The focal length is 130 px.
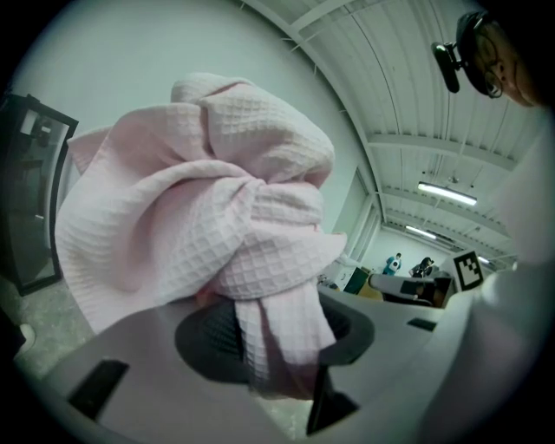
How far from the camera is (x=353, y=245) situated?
2.876 m

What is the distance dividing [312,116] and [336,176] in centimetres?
84.4

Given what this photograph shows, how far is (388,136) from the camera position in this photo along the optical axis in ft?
4.564

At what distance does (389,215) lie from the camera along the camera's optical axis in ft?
11.989

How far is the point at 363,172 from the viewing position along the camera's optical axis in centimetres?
224.5

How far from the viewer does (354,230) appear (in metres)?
2.941

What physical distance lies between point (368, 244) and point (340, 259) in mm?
3210

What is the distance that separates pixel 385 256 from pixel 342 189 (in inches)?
153.56

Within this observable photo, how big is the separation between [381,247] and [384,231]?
1.938ft

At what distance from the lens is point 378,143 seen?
1505 mm

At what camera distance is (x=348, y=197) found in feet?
7.724

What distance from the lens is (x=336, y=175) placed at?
165.4 centimetres

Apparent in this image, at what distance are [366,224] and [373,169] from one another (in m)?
1.837

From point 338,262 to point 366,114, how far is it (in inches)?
82.97

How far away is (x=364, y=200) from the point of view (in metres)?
2.995

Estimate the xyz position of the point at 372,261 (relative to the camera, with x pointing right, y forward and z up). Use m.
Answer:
(3.451, 4.084, -1.424)

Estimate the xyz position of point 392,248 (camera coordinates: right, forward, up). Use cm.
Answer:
(406.8, 374.7, -92.2)

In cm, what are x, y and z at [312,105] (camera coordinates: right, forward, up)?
(36.2, 107.7, 123.4)
